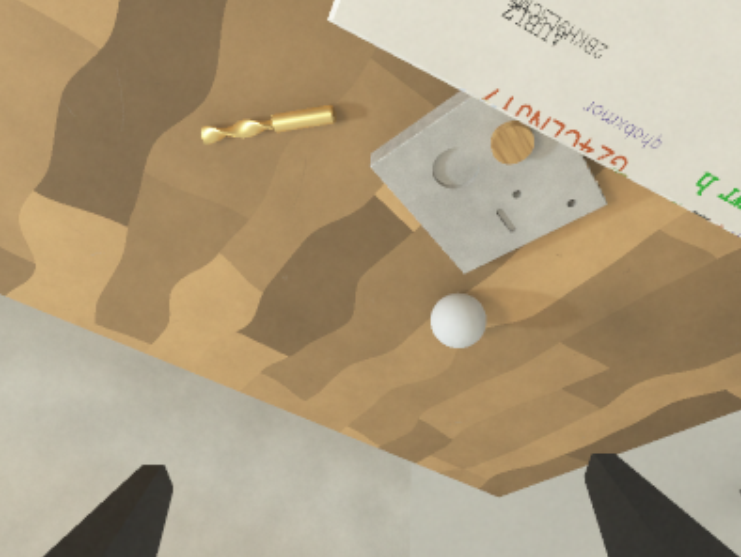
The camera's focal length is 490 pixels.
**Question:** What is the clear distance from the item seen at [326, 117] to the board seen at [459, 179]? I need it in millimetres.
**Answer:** 28 mm

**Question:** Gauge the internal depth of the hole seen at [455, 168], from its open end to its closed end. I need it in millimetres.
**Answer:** 4 mm

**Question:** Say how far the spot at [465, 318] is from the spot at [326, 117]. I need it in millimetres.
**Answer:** 159 mm

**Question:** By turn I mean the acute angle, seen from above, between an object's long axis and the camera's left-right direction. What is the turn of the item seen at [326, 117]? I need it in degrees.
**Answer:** 11°

